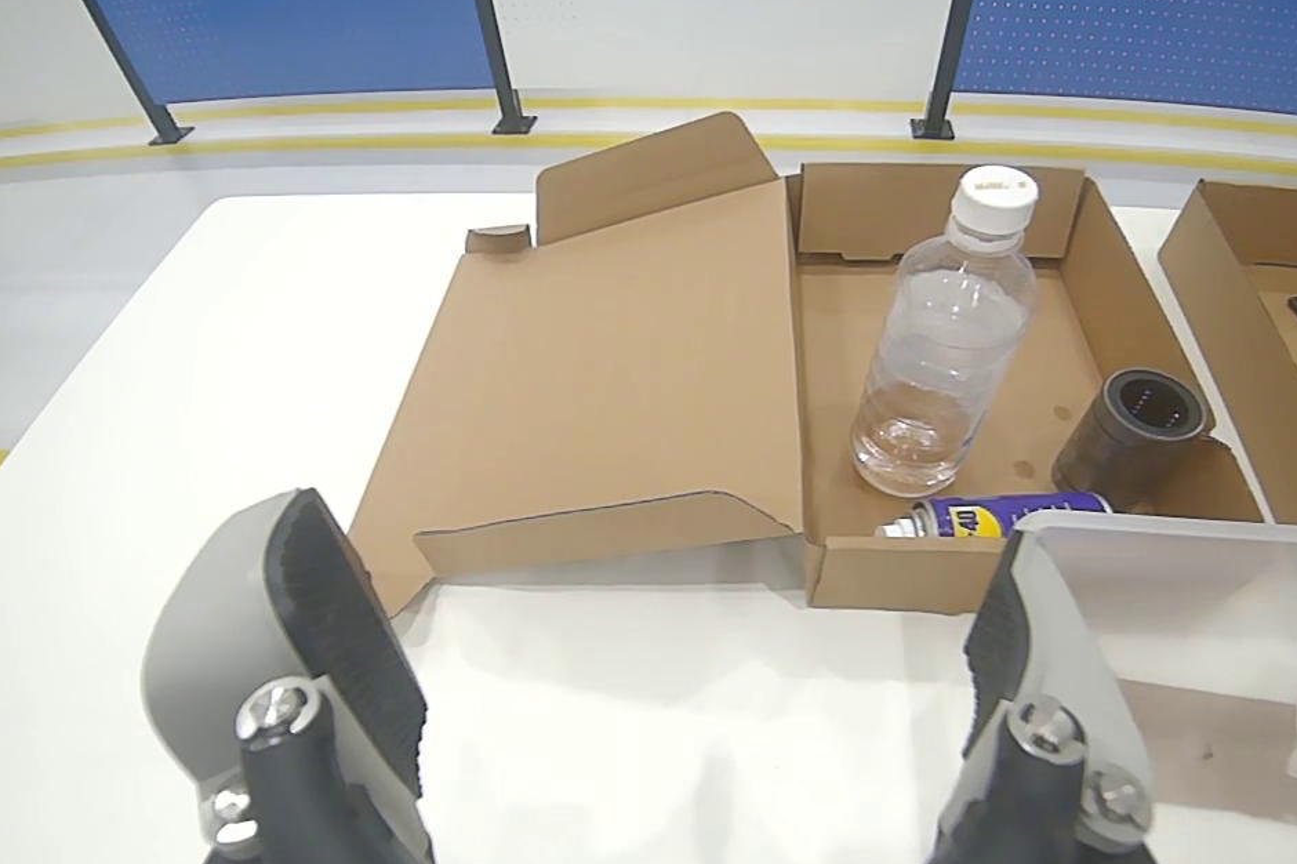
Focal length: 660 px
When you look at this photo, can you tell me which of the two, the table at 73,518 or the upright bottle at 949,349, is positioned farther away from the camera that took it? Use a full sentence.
Between the table at 73,518 and the upright bottle at 949,349, the object deeper in the scene is the table.
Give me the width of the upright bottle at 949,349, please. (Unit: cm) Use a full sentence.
Width-wise, the upright bottle at 949,349 comes in at 6 cm.
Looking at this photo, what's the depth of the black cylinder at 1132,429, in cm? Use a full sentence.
The camera sees the black cylinder at 1132,429 at a depth of 32 cm.
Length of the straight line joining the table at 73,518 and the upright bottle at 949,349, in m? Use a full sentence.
Measured point to point, the table at 73,518 and the upright bottle at 949,349 are 0.55 m apart.
